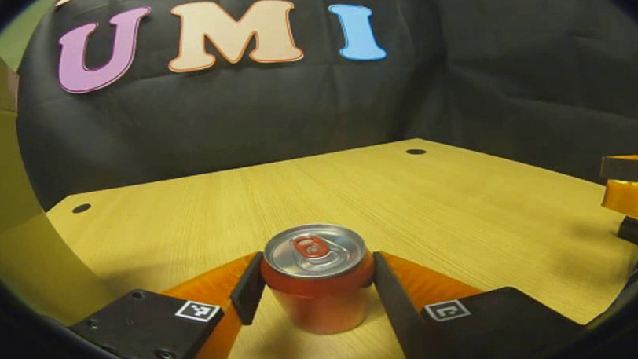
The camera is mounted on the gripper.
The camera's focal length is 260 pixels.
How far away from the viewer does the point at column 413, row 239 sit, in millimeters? 239
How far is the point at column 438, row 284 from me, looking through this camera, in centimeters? 9.7
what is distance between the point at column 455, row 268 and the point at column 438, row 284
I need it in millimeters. 116
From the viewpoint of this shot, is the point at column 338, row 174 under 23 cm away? no
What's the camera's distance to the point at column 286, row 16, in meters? 0.523
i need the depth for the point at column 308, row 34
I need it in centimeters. 56.3
